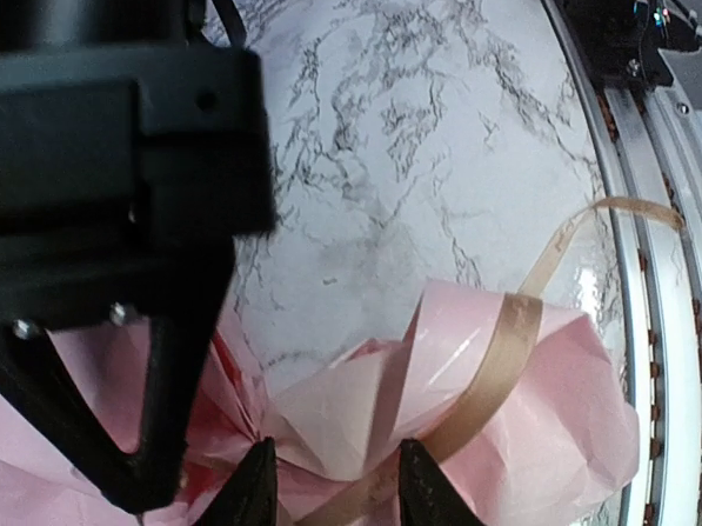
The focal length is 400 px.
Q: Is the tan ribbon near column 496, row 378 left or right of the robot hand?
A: Right
